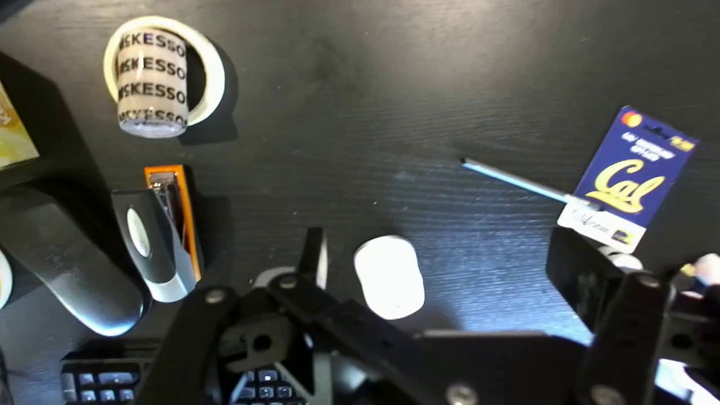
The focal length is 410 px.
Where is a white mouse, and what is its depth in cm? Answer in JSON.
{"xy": [386, 257], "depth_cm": 41.3}
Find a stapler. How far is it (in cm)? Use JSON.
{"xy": [153, 210], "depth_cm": 33.2}
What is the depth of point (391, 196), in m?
0.42
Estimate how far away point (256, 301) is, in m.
0.12
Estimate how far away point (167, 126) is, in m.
0.34
